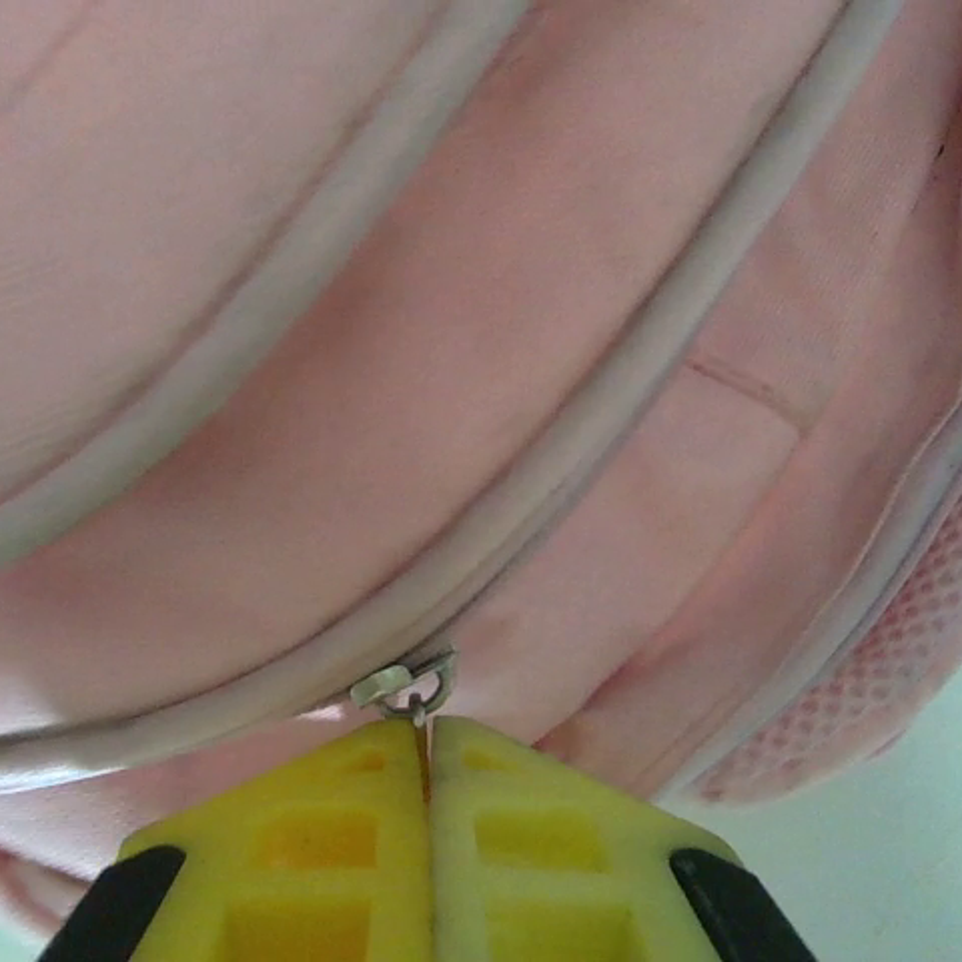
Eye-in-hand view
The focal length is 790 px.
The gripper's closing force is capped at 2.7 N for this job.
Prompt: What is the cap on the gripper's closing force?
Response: 2.7 N

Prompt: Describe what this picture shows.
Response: A yellow gripper with black edges holds a metal zipper pull on a pink fabric bag with pale curved piping, which rests on a light surface.

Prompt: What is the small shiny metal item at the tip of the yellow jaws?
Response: A zipper pull

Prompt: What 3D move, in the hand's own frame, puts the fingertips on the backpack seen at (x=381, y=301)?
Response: 0.006 meters left, 0.049 meters up and 0.025 meters forward in the hand's frame.

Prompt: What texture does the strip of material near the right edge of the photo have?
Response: A mesh of small holes

